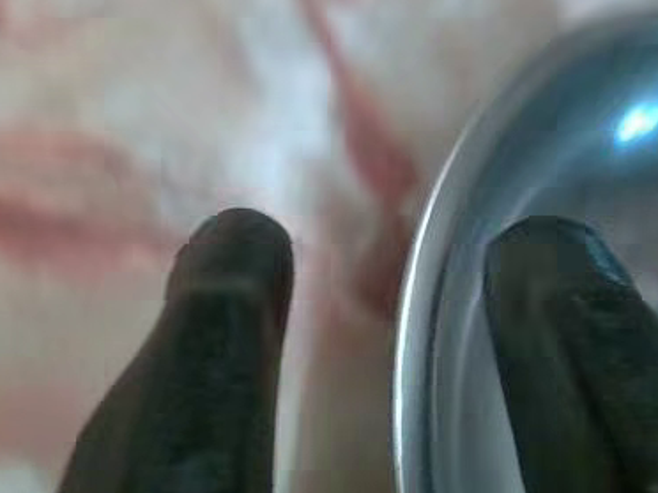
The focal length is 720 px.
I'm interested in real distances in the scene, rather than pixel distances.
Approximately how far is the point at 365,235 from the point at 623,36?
7.2 cm

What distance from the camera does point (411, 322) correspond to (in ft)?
0.41

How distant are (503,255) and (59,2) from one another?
0.345ft

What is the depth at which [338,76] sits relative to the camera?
0.505ft

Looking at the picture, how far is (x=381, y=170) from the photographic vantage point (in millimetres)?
145

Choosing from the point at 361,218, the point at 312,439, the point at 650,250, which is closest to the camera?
the point at 312,439

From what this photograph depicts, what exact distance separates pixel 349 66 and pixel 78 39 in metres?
0.06

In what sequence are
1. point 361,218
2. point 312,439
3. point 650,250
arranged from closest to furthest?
point 312,439 < point 361,218 < point 650,250

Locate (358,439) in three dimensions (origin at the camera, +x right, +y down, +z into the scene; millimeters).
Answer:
(5, 31, 116)

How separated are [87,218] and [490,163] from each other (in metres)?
0.08

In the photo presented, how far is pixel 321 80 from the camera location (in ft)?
0.50

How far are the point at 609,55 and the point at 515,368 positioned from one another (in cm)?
9.9

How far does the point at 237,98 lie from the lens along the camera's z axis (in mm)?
145

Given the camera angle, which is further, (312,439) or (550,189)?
(550,189)

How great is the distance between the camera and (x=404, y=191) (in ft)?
0.47

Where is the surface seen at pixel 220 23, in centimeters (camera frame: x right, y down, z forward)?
(-2.3, -4.8, 15.3)

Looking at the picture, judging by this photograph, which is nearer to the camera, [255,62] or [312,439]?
[312,439]

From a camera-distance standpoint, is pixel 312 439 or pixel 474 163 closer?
pixel 312 439

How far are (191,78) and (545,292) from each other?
3.59 inches

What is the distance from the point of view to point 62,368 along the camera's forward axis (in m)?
0.12

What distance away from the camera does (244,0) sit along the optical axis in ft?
0.52

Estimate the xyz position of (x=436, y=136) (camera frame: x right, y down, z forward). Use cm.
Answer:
(2.2, -2.3, 15.1)

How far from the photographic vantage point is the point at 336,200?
140mm
